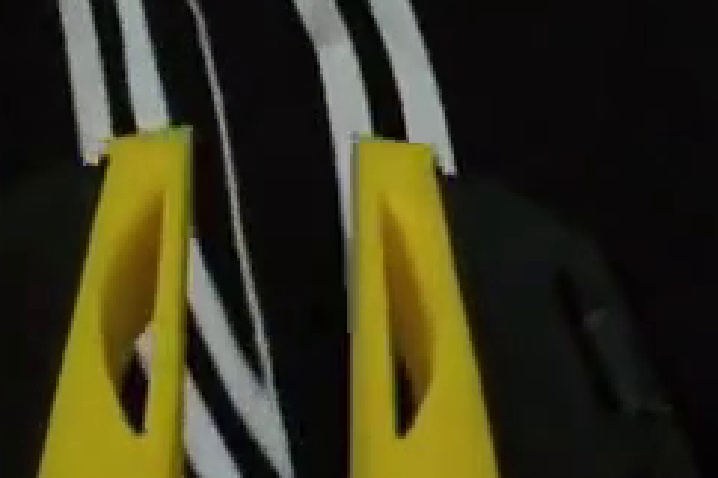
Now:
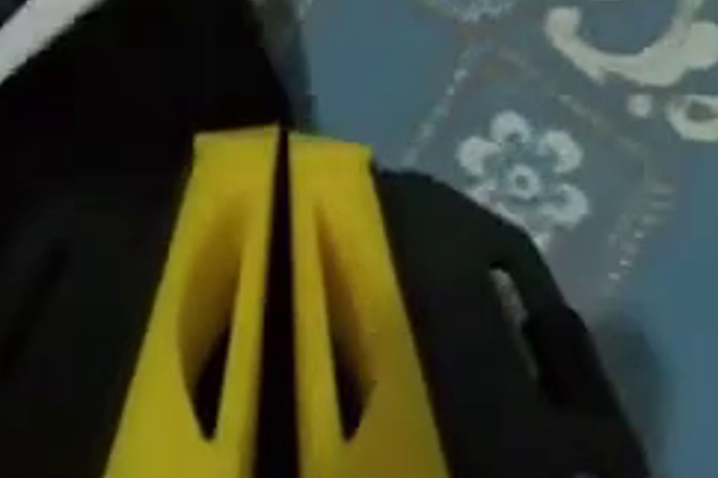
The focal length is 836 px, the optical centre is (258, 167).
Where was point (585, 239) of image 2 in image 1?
out of view
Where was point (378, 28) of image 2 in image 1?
out of view
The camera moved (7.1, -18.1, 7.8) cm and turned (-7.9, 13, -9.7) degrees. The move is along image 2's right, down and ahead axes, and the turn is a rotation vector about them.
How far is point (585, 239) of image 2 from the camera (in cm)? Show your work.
Same point in image 1: out of view, so can't triangulate
Estimated depth: about 24.5 cm
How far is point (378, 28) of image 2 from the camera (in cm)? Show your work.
Same point in image 1: out of view, so can't triangulate
Estimated depth: about 26.2 cm
